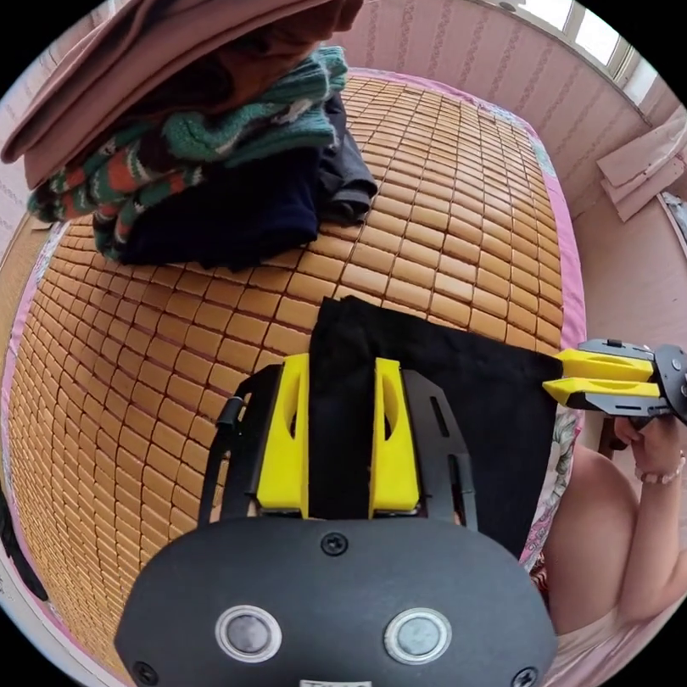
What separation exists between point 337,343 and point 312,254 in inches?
3.82

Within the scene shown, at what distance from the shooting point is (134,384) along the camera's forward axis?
0.666 ft

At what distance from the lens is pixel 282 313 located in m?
0.219

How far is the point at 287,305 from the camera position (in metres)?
0.221

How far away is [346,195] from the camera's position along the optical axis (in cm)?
22.2

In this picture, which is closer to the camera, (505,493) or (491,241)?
(505,493)

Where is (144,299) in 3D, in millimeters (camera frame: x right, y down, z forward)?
(-238, -56, 225)

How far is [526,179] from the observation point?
0.287 meters

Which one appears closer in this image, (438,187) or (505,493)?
(505,493)

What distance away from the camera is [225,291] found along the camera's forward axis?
0.226m

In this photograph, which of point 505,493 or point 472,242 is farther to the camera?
point 472,242

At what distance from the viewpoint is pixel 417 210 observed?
25.0 centimetres

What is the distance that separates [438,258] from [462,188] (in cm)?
13.7

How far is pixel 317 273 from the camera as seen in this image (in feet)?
0.747

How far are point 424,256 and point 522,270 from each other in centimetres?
13.4

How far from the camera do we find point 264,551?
0.131 feet

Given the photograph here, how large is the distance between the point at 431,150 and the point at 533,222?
0.187 metres

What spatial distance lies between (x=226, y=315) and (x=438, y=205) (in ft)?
0.894

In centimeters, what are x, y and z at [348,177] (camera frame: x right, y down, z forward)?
(0.5, -17.9, 22.4)

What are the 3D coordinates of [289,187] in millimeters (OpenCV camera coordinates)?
(-50, -146, 194)

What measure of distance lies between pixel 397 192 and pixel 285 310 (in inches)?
7.87
